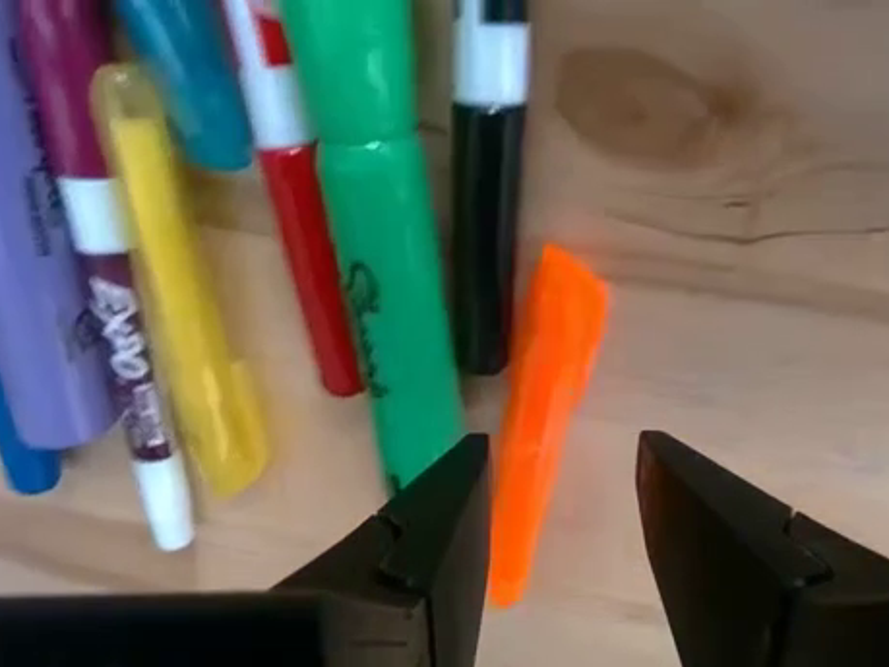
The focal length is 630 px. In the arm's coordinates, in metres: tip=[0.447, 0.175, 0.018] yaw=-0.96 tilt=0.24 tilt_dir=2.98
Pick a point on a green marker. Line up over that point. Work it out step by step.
Green marker: pixel (351, 35)
Where the gripper would land: (581, 404)
Error right in the picture ≈ -0.034 m
Error up in the picture ≈ 0.064 m
Picture right, in the arm's axes = (cos(yaw), sin(yaw)) = (cos(-0.96), sin(-0.96)) = (0.574, -0.819)
Picture up, in the arm's axes = (-sin(yaw), cos(yaw)) = (0.819, 0.574)
Move = error right × picture right + error up × picture up = -0.034 × (0.574, -0.819) + 0.064 × (0.819, 0.574) = (0.033, 0.065) m
New position = tip + move = (0.447, 0.175) + (0.033, 0.065) = (0.480, 0.240) m
Length of the move = √(0.033² + 0.065²) = 0.073 m
Lined up to begin with (within 0.02 m)? 0.073 ≥ 0.02, so no
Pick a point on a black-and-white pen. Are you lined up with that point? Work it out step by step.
Black-and-white pen: pixel (489, 119)
Where the gripper would land: (581, 404)
Error right in the picture ≈ -0.017 m
Error up in the picture ≈ 0.053 m
Picture right, in the arm's axes = (cos(yaw), sin(yaw)) = (cos(-0.96), sin(-0.96)) = (0.574, -0.819)
Picture up, in the arm's axes = (-sin(yaw), cos(yaw)) = (0.819, 0.574)
Move = error right × picture right + error up × picture up = -0.017 × (0.574, -0.819) + 0.053 × (0.819, 0.574) = (0.034, 0.044) m
New position = tip + move = (0.447, 0.175) + (0.034, 0.044) = (0.481, 0.219) m
Length of the move = √(0.034² + 0.044²) = 0.056 m
Lined up (within 0.02 m)? 0.056 ≥ 0.02, so no
